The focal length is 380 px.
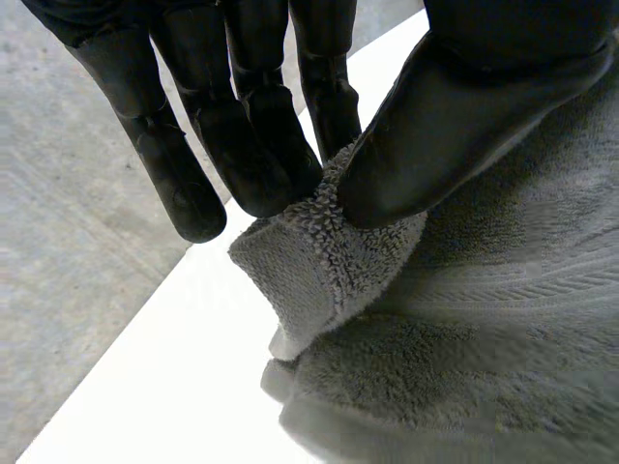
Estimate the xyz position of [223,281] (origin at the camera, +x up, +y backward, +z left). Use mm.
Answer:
(-53, -434, 99)

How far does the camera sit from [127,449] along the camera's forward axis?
314 millimetres

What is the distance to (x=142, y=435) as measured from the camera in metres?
0.31

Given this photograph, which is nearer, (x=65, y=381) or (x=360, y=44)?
(x=65, y=381)

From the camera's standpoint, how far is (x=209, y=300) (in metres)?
0.42

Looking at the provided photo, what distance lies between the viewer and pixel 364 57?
31.39 inches

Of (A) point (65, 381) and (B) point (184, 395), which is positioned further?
(A) point (65, 381)

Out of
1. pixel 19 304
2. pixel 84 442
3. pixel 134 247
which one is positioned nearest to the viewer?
pixel 84 442

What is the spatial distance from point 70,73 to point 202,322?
0.42 meters

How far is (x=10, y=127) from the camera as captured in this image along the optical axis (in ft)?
1.59

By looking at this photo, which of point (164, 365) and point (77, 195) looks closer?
point (164, 365)

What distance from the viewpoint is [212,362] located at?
32.6 cm

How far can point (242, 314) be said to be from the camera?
1.158ft

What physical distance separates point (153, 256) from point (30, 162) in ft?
0.66

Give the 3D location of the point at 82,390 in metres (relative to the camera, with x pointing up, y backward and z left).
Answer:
(-0.199, -0.482, 0.292)

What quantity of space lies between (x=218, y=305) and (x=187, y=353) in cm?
5.6

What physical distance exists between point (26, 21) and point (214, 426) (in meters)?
0.58

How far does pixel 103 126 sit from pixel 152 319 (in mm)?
294

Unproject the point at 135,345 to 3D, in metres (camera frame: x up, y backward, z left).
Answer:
(-0.138, -0.471, 0.218)

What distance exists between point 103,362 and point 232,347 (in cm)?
28.7

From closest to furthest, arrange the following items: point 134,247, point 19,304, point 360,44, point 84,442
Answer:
1. point 84,442
2. point 19,304
3. point 134,247
4. point 360,44

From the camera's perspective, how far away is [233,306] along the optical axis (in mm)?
374

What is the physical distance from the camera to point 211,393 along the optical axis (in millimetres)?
295
